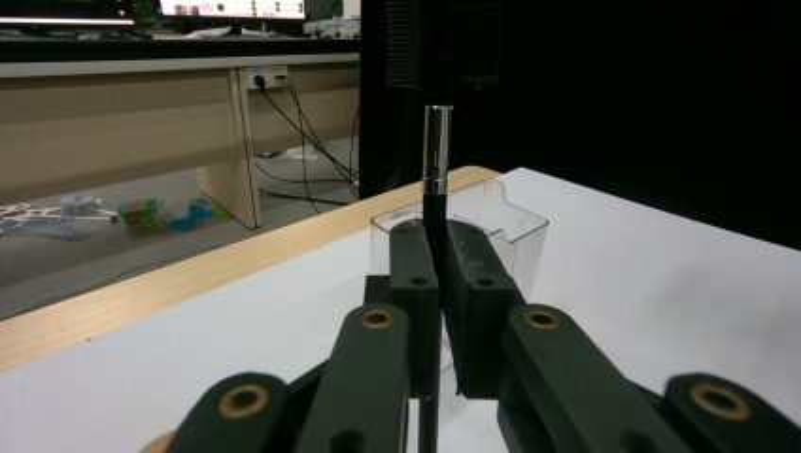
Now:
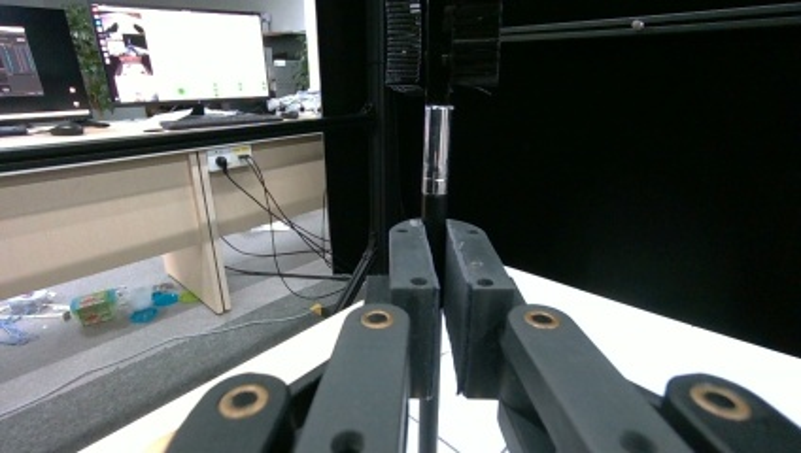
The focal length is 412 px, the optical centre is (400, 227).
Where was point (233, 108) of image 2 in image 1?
[269, 29]
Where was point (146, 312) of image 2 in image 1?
[183, 222]
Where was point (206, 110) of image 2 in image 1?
[243, 30]
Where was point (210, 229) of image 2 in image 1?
[246, 146]
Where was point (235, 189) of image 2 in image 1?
[272, 109]
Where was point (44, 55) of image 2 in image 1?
out of view
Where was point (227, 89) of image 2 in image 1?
[265, 9]
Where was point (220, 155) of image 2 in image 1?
[258, 74]
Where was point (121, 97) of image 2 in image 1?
[164, 9]
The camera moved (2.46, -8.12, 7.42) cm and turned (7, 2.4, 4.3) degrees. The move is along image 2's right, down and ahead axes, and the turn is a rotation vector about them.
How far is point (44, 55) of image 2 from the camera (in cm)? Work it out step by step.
In image 1: out of view, so can't triangulate
Depth by eye ~ 140.3 cm
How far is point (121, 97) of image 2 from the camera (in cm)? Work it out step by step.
In image 1: (164, 9)
Lens distortion: small
Without the rotation = (164, 9) rotated by (-7, -2.4, -4.3) degrees = (140, 83)
Disparity in x = 140 - 121 = 19 px
Pixels from centre = 140 - 400 = -260 px
Depth = (focal length * move right - pixels from centre * move ahead) / disparity = (412 * 2.46 - (-260) * 7.42) / 19 = (1013.52 - (-1929.2)) / 19 = 2942.72 / 19 = 154.9 cm
